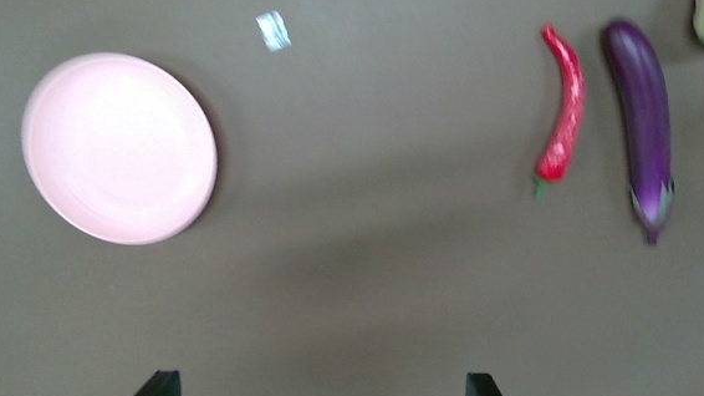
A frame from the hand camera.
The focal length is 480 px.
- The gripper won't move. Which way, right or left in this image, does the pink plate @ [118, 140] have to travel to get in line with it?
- right
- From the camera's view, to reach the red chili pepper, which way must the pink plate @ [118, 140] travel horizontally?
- right
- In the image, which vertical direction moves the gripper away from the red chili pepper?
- down
